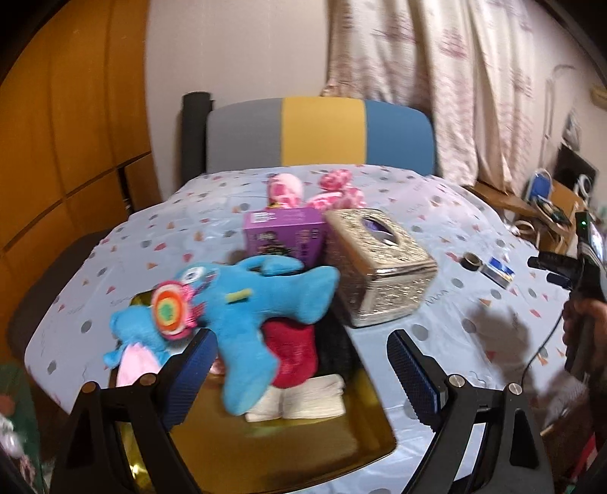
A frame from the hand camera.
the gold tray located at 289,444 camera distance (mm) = 180
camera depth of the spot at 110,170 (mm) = 785
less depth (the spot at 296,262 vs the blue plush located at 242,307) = blue plush located at 242,307
